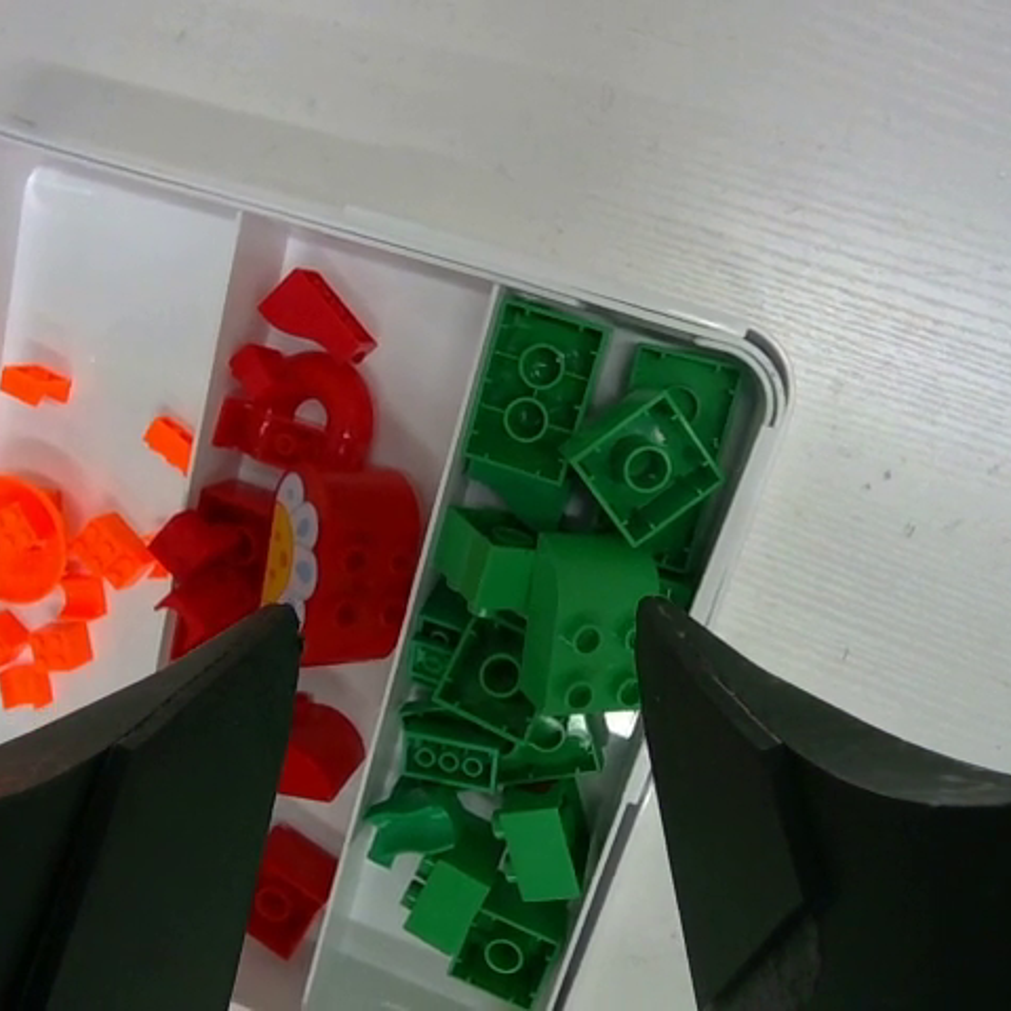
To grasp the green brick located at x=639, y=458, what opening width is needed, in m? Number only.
0.032

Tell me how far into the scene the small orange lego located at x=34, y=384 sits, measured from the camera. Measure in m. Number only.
0.287

